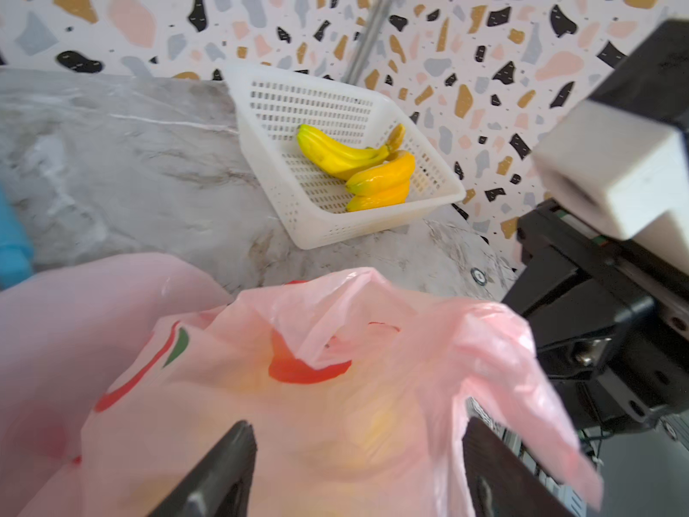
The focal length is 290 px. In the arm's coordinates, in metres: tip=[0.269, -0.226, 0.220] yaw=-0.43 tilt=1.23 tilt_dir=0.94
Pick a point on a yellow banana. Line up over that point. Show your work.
Yellow banana: at (383, 176)
Where the gripper would land: (239, 494)
Error right in the image ≈ 0.093 m
Error up in the image ≈ 0.342 m
Image right, in the arm's axes = (cos(yaw), sin(yaw)) = (cos(-0.43), sin(-0.43)) = (0.909, -0.417)
Image up, in the arm's axes = (-sin(yaw), cos(yaw)) = (0.417, 0.909)
Move = error right × image right + error up × image up = 0.093 × (0.909, -0.417) + 0.342 × (0.417, 0.909) = (0.227, 0.272) m
Target = tip + move = (0.269, -0.226) + (0.227, 0.272) = (0.496, 0.046) m
Length of the move = √(0.227² + 0.272²) = 0.354 m
Lined up to begin with (within 0.02 m)? 0.354 ≥ 0.02, so no
